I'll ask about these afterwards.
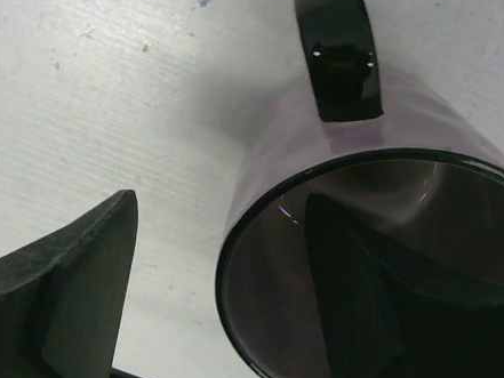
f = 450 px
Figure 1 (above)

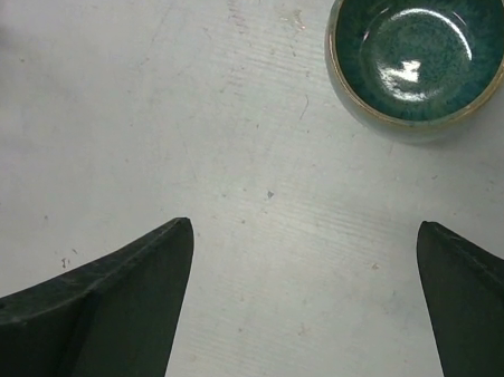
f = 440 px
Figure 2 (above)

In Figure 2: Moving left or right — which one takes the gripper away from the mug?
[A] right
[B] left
[B] left
